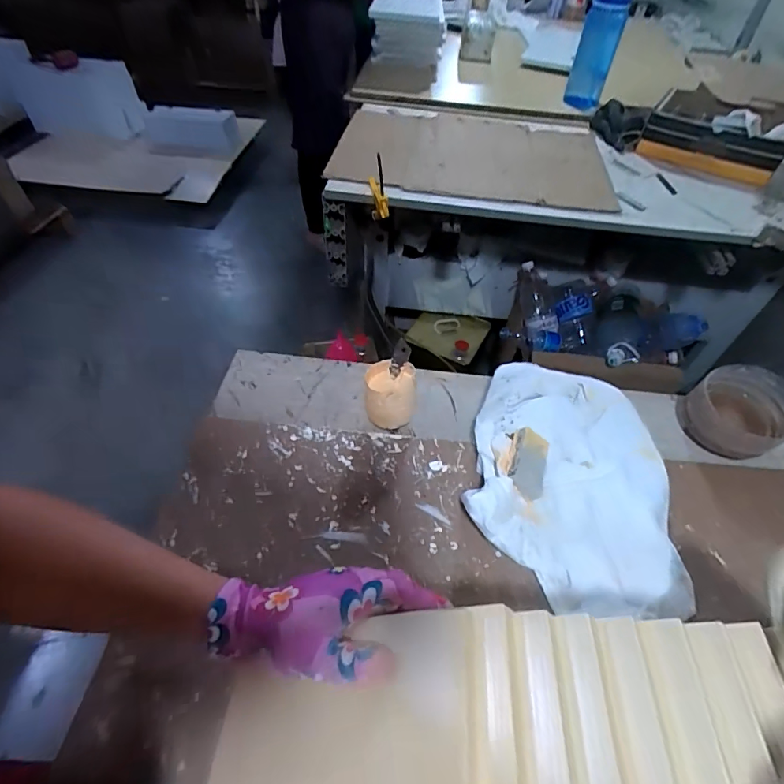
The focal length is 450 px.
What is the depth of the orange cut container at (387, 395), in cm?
51.3
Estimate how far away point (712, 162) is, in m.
1.059
